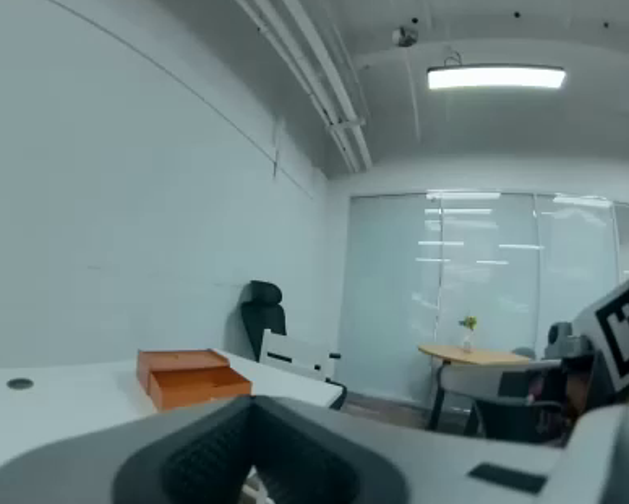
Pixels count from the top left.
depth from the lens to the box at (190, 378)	53.1 cm
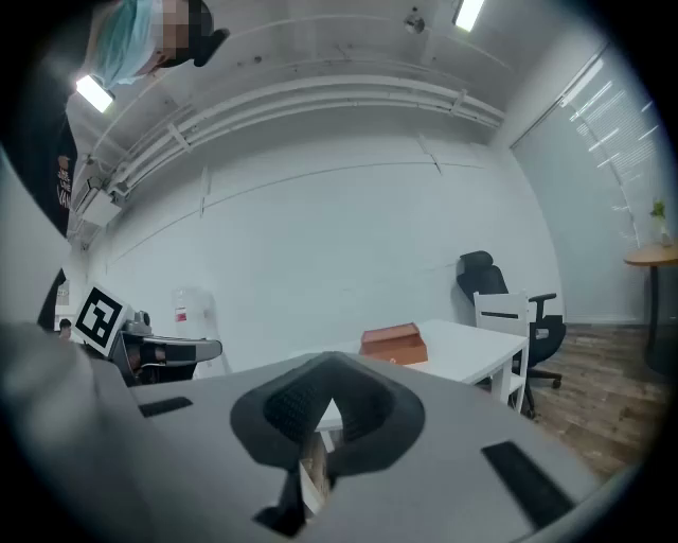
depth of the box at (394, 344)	58.6 cm
